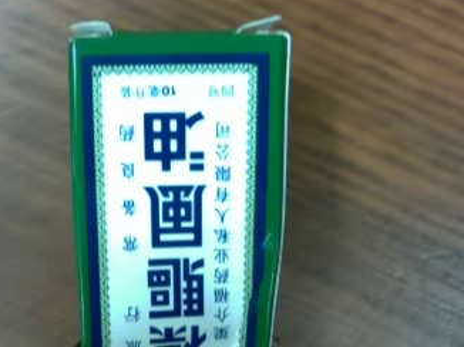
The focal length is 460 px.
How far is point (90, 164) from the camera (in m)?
0.07
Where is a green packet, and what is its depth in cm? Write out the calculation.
Position in the image: (181, 93)
Edges: (76, 233), (282, 233)
Size in pixels = 282 − 76 = 206 px
True size ≈ 3.1 cm
Depth = focal length × true size ÷ size in pixels = 460 × 3.1 ÷ 206 = 6.9 cm
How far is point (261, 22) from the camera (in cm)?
9.3
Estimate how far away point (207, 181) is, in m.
0.07
